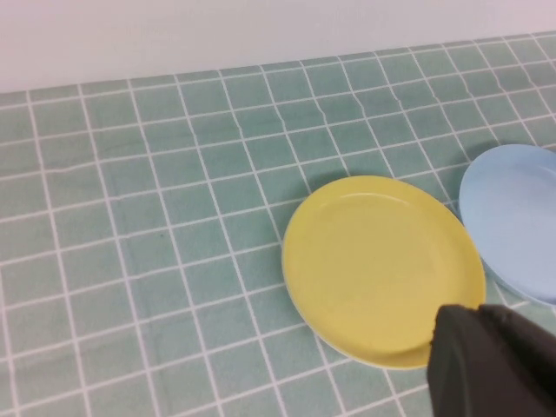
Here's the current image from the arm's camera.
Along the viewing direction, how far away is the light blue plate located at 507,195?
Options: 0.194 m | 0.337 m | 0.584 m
0.584 m
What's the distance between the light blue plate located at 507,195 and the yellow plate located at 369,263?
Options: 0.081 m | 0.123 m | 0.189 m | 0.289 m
0.189 m
